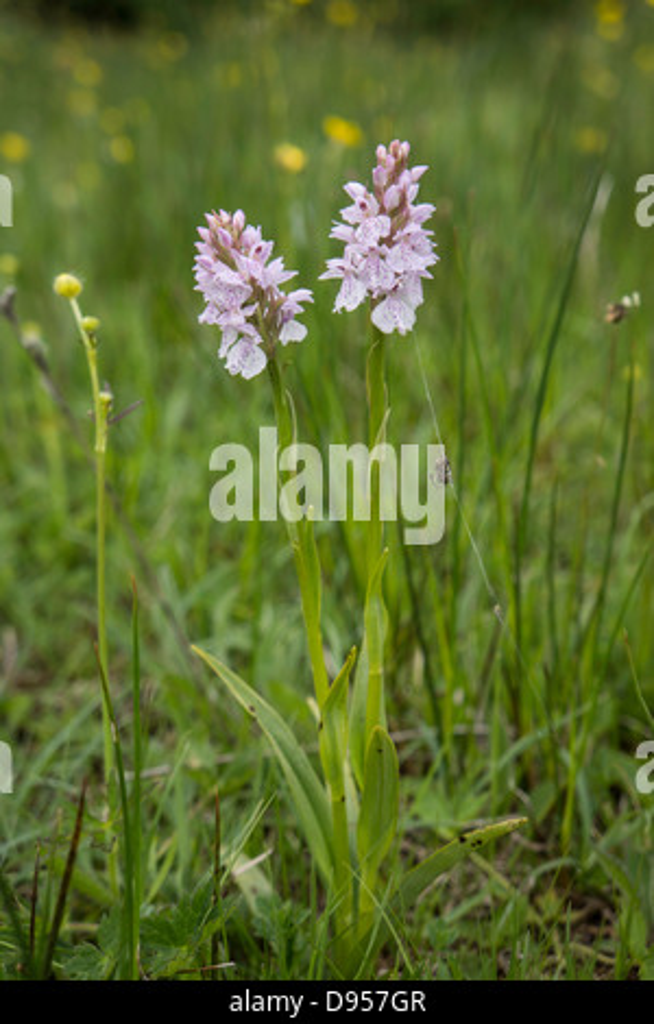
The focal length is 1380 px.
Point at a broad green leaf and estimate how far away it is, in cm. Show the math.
Location: (369, 676)
Opposite edges: (360, 787), (384, 550)
Apparent size = √((384 − 360)² + (787 − 550)²) = 238 px
Physical size ≈ 7.2 cm
Distance from the camera = focal length × physical size ÷ apparent size = 1380 × 7.2 ÷ 238 = 41.7 cm
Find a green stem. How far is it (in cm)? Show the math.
Location: (317, 663)
Opposite edges: (273, 358), (338, 955)
Apparent size = √((338 − 273)² + (955 − 358)²) = 601 px
Physical size ≈ 17.5 cm
Distance from the camera = focal length × physical size ÷ apparent size = 1380 × 17.5 ÷ 601 = 40.2 cm
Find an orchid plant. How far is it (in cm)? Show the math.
Location: (358, 685)
Opposite edges: (358, 972), (378, 149)
Apparent size = √((378 − 358)² + (972 − 149)²) = 823 px
Physical size ≈ 24.3 cm
Distance from the camera = focal length × physical size ÷ apparent size = 1380 × 24.3 ÷ 823 = 40.7 cm
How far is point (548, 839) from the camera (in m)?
0.51
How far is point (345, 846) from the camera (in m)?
0.43
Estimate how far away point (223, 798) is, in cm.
51.8
